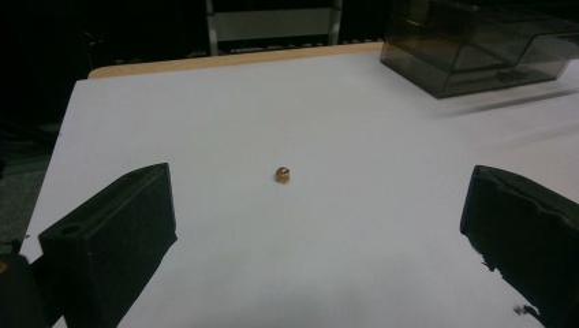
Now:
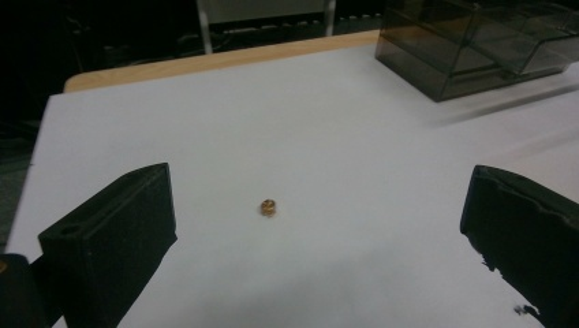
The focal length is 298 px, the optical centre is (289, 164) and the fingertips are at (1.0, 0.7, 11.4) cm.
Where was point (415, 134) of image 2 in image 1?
[419, 125]
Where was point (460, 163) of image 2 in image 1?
[461, 154]
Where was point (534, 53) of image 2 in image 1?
[530, 44]
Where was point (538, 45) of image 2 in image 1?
[532, 38]
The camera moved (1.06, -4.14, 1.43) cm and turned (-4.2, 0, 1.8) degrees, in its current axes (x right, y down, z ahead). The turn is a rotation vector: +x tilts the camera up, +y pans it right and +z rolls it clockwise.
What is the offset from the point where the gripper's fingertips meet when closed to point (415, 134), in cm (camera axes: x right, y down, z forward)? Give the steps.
Match in image 1: (419, 125)
Lens distortion: small
Without the rotation = (419, 125) rotated by (4.2, 0, -1.8) degrees = (419, 98)
Disparity in y = 98 − 134 = -36 px
Pixels from centre = 98 − 164 = -66 px
Depth = (focal length × move down − pixels from centre × move ahead) ÷ disparity = (298 × (-4.14) − (-66) × 1.43) ÷ (-36) = (-1233.72 − (-94.38)) ÷ (-36) = -1139.34 ÷ (-36) = 31.6 cm
Right of the camera = (x − centre x) × depth ÷ focal length = (415 − 289) × 31.6 ÷ 298 = 13.4 cm
Down from the camera = (y − centre y) × depth ÷ focal length = (134 − 164) × 31.6 ÷ 298 = -3.2 cm
From the fingertips = (right, down, depth) − fingertips = (13.4, -3.2, 31.6) − (1.0, 0.7, 11.4) = (12.4, -3.9, 20.2) cm
Would the fingertips close on that exact spot? no
